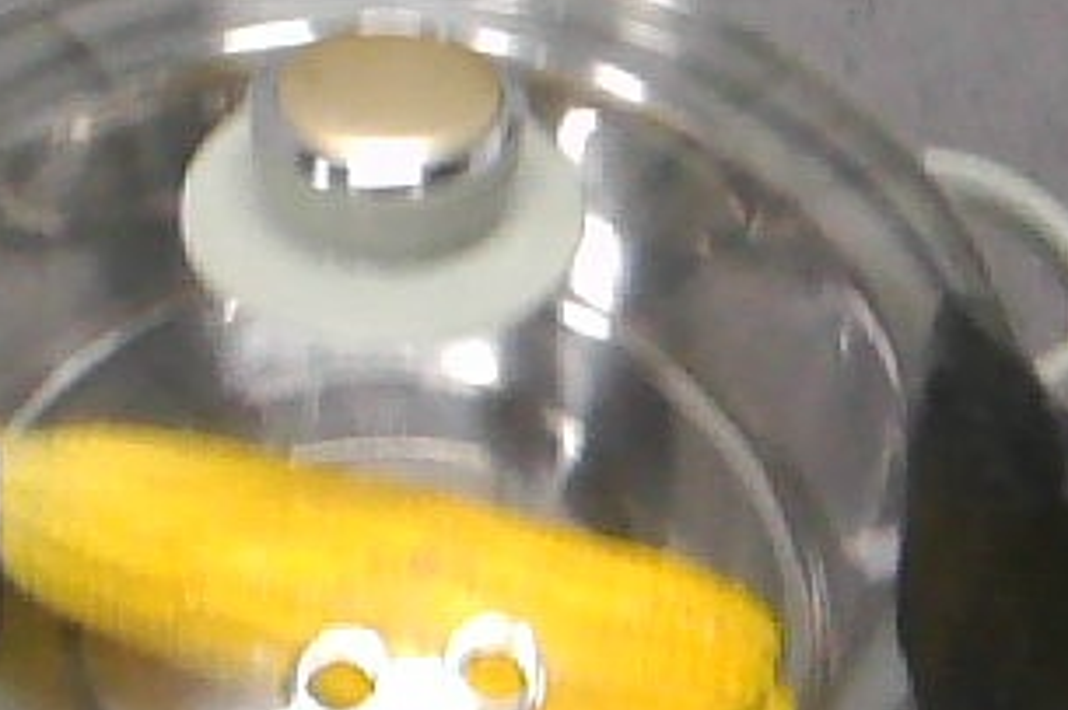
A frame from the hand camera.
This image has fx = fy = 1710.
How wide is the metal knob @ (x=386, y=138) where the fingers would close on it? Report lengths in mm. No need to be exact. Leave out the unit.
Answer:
42
